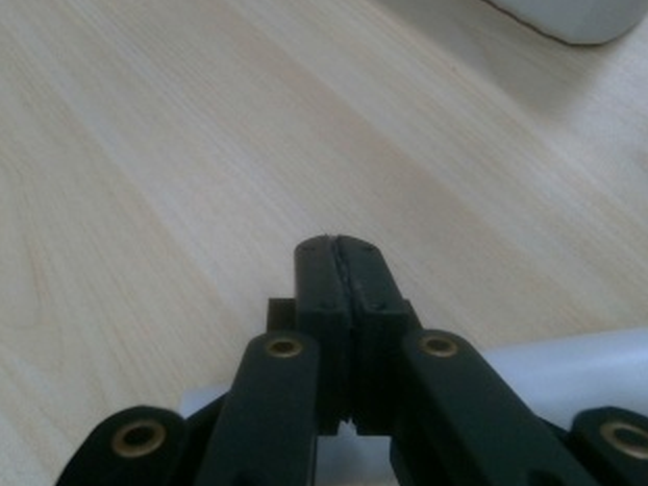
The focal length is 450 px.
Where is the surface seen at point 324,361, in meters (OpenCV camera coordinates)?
(0.000, 0.020, 0.077)

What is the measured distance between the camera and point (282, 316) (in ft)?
0.279

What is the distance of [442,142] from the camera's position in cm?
16.6

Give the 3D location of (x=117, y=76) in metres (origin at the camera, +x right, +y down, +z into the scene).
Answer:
(-0.080, -0.064, 0.169)

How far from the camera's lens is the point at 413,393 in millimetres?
66

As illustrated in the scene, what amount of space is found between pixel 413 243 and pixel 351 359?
0.074 meters

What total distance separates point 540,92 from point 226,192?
12.7cm

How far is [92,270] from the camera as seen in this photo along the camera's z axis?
0.439 feet

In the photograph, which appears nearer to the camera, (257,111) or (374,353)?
(374,353)

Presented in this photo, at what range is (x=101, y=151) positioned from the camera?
15.3 centimetres

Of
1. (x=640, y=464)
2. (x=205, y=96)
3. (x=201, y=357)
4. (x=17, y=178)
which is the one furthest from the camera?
(x=205, y=96)

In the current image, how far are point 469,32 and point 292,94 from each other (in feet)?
0.270

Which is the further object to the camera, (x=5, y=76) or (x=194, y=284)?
(x=5, y=76)

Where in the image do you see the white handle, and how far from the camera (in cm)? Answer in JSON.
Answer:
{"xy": [624, 372], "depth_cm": 9.6}

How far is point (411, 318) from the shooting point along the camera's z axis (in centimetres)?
8.0

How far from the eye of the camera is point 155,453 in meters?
0.052

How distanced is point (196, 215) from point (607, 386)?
0.117 meters

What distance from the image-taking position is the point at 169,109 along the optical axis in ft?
0.537
